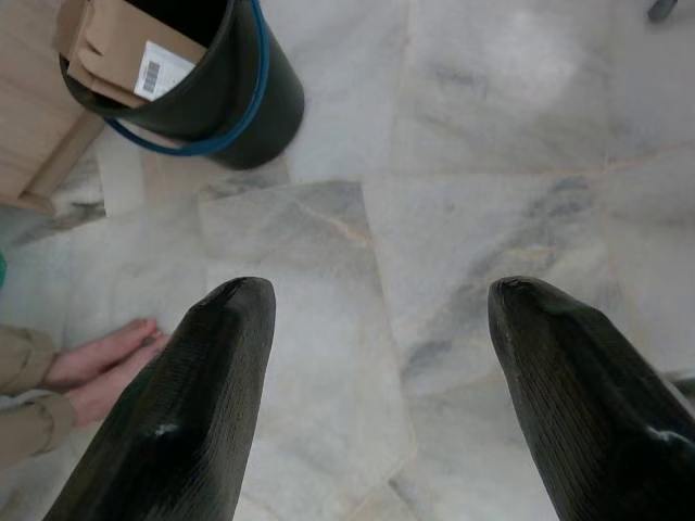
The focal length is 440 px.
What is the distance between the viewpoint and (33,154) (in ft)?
2.937

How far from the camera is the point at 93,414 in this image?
2.606 ft

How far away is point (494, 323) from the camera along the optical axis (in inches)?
3.87

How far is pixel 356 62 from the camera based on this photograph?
2.663 ft

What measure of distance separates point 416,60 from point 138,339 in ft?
2.345

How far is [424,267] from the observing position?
2.282 ft

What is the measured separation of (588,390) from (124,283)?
966 mm

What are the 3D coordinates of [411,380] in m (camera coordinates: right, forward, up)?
(0.093, 0.664, -0.181)

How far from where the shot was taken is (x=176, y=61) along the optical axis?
0.726m

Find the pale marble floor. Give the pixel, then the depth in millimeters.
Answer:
(477, 163), 705 millimeters

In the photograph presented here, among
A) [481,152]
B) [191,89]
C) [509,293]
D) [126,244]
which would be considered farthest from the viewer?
[126,244]

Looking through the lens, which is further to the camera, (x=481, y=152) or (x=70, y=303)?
(x=70, y=303)

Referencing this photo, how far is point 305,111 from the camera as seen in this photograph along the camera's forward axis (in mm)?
831

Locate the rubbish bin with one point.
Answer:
(217, 93)

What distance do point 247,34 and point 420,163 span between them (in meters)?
0.328

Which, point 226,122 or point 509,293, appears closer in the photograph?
point 509,293

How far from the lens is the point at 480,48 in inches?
29.04

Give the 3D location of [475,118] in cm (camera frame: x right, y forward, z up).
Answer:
(20.6, 72.0, 23.2)

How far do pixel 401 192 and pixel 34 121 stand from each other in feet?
2.375
